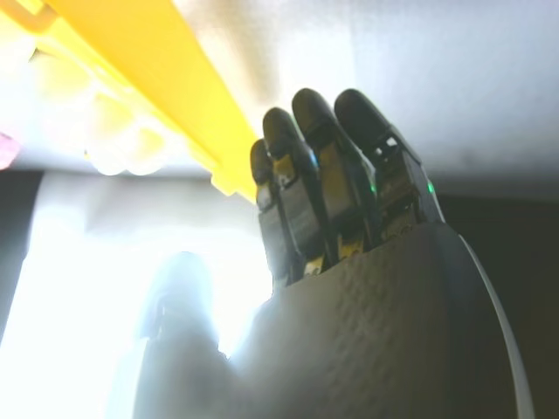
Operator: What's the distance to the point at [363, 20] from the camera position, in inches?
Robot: About 5.4 in.
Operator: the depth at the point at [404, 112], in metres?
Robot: Its depth is about 0.203 m.
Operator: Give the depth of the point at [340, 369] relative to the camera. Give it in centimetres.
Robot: Looks like 6.3 cm.
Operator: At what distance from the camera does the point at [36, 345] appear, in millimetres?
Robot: 390 mm or so.
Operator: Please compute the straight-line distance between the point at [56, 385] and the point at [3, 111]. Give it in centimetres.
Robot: They're about 35.8 cm apart.
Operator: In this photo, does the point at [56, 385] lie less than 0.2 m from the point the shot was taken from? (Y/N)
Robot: N
